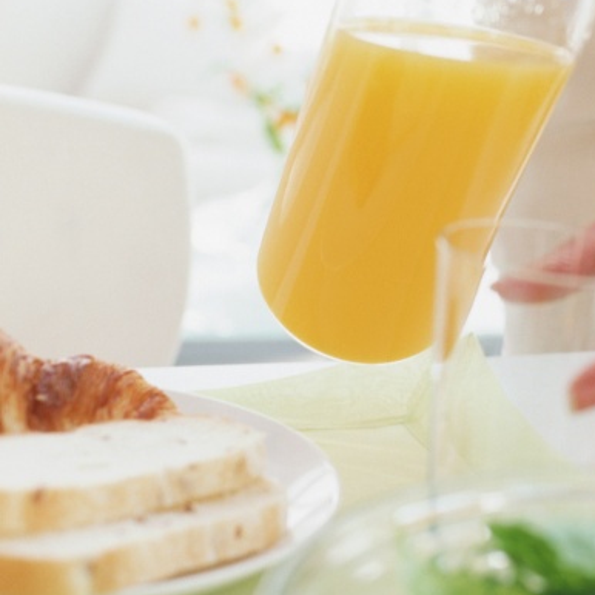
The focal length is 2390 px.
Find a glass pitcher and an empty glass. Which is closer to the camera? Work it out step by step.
Glass pitcher: pixel (441, 54), depth ~ 102.4 cm
Empty glass: pixel (534, 346), depth ~ 88.8 cm
Comparison: 88.8 < 102.4
Answer: empty glass
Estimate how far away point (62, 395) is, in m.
1.001
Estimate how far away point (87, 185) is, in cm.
162.1
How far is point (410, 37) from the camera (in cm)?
102.6
